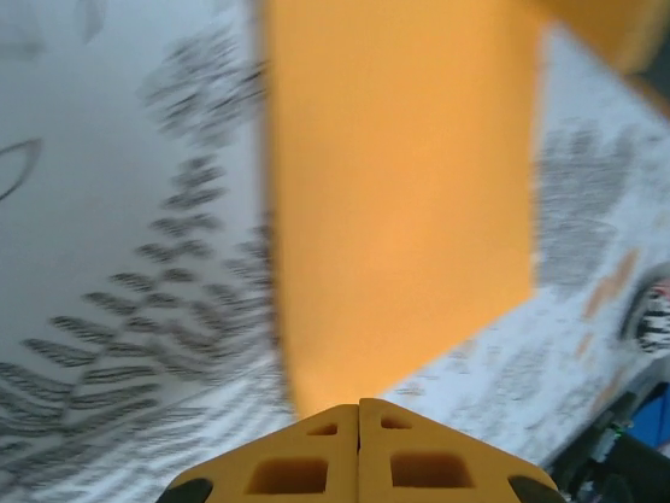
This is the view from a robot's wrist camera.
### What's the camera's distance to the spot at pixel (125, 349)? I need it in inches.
It's about 3.3 inches away.

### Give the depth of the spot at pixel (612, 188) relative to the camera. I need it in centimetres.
Estimated at 22.8 centimetres.

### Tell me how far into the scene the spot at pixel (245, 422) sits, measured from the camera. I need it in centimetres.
Around 11.1 centimetres.

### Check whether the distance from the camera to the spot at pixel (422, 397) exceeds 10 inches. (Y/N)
N

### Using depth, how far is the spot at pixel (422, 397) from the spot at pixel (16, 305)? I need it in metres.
Looks like 0.133 metres.

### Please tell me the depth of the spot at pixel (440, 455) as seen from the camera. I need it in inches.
It's 2.8 inches away.

